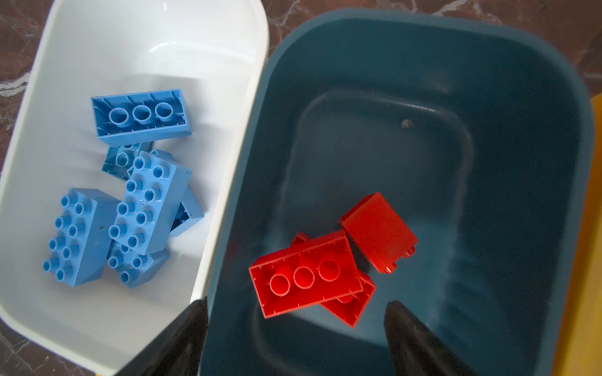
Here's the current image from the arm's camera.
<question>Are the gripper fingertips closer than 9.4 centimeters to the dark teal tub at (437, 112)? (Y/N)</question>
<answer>N</answer>
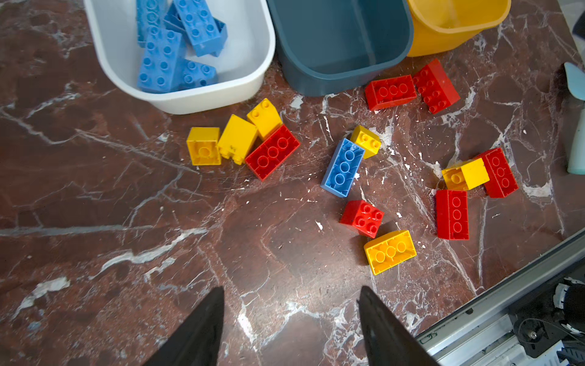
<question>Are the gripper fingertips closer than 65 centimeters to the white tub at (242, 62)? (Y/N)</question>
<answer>Y</answer>
